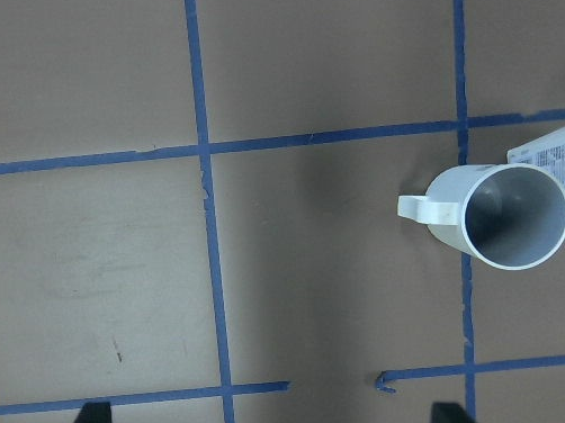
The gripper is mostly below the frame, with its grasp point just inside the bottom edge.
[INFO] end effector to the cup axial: 12.9 in
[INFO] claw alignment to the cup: 9.5 in to the right, 1.3 in up
